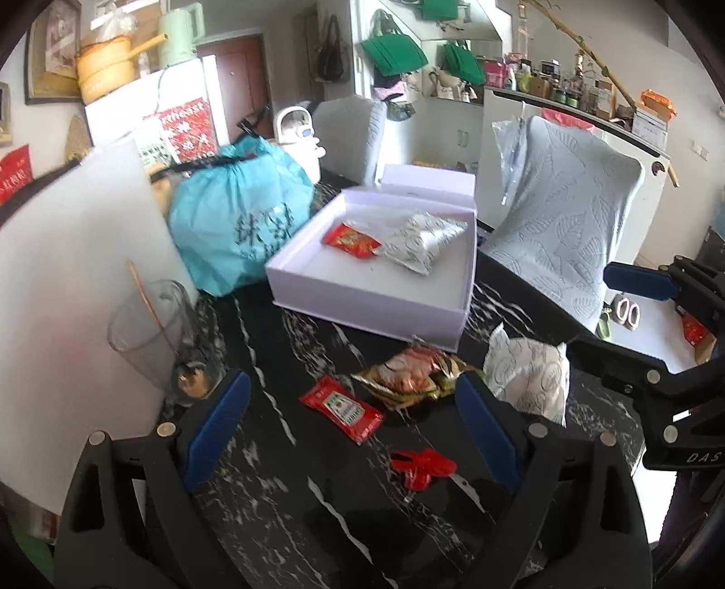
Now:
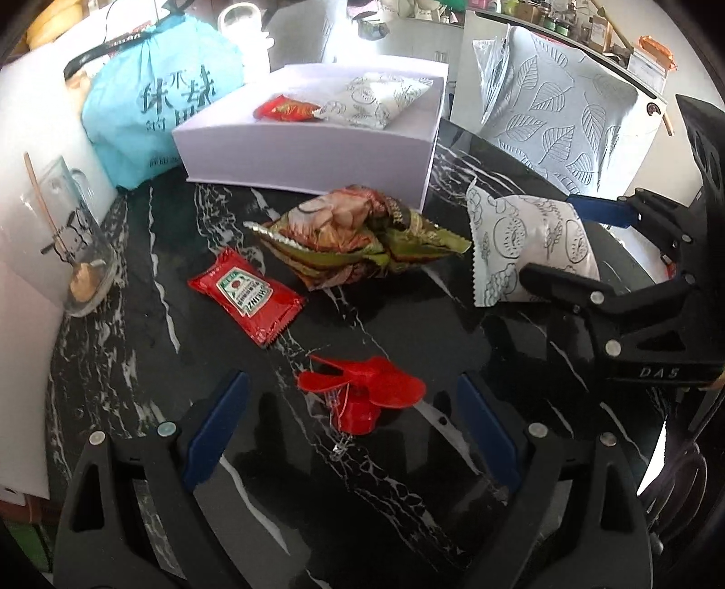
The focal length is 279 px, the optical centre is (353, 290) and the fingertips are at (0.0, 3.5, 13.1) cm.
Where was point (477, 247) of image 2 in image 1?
[485, 374]
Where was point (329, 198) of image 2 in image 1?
[407, 361]
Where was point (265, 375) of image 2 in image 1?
[360, 459]
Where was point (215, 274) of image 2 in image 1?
[321, 396]
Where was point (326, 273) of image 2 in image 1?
[401, 403]
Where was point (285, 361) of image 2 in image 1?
[373, 452]
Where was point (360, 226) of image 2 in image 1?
[425, 377]
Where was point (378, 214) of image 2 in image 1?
[436, 371]
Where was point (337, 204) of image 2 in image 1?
[413, 367]
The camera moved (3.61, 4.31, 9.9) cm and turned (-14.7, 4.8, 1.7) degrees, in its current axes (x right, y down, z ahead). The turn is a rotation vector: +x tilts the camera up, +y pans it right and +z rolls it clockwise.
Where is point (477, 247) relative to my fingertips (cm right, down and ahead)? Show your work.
In image 1: (485, 374)
Lens distortion: too large to triangulate
Depth: about 14.5 cm
Right of the camera: about 7.0 cm
Down from the camera: about -2.4 cm
Offset = (right, down, depth) - fingertips = (7.0, -2.4, 14.5) - (0.0, 3.5, 13.1) = (7.0, -5.9, 1.4) cm
Between the fingers? no
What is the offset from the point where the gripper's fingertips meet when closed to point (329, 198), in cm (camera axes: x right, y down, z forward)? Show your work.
In image 1: (407, 361)
Lens distortion: too large to triangulate
Depth: about 13.0 cm
Right of the camera: about -1.2 cm
Down from the camera: about -4.5 cm
Offset = (right, down, depth) - fingertips = (-1.2, -4.5, 13.0) - (0.0, 3.5, 13.1) = (-1.2, -8.0, -0.1) cm
Between the fingers? no
